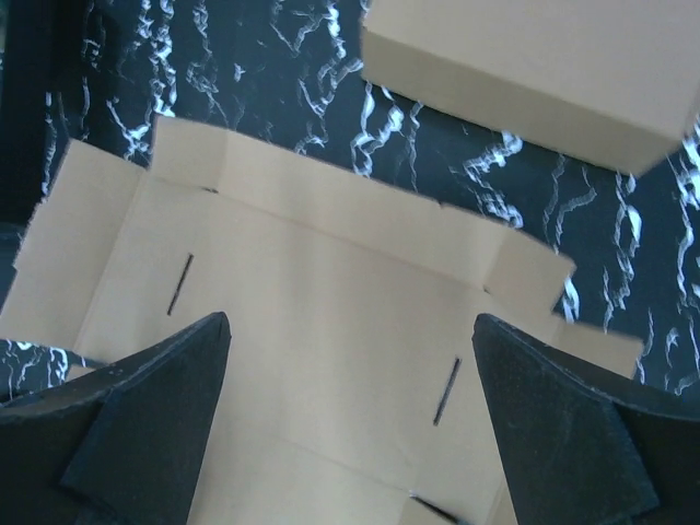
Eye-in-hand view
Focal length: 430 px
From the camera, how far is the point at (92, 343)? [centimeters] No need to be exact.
39 centimeters
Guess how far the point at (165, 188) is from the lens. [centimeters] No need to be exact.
40 centimeters
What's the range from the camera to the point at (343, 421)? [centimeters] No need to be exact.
36 centimeters
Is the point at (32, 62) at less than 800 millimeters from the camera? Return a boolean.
true
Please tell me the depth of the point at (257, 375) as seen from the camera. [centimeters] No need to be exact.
37 centimeters
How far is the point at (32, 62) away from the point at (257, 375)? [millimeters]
352 millimeters
